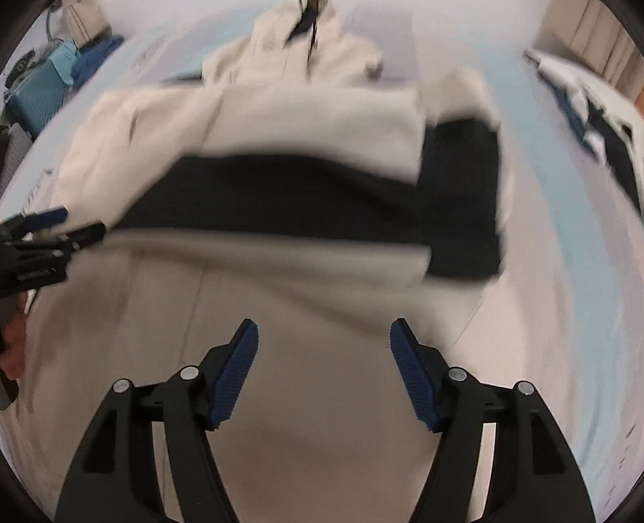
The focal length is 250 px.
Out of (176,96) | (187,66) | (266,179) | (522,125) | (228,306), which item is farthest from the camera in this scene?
(187,66)

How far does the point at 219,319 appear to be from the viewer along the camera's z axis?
128 millimetres

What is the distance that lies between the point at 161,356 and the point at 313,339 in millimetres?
91

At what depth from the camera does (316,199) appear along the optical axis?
14.5 cm

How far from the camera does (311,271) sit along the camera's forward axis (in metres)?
0.138

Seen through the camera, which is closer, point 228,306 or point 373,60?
point 228,306

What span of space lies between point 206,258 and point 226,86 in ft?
0.611

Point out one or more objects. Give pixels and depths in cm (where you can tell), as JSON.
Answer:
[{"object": "wide black band", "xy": [300, 199]}, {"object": "jacket", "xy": [279, 117], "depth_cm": 17.2}, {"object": "teal suitcase", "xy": [37, 92]}]

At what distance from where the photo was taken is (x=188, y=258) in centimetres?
14.2

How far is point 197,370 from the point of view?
6.8 centimetres

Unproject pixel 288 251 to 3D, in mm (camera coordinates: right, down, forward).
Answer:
(-18, -6, 139)

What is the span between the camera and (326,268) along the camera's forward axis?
13.6cm

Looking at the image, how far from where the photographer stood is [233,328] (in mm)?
127

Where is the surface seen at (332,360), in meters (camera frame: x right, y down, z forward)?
(0.005, 0.050, 0.120)

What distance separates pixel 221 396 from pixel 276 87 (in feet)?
0.790

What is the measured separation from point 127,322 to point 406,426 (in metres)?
0.178

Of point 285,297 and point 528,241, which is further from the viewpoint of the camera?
point 528,241

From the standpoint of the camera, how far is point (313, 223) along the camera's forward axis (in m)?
0.141
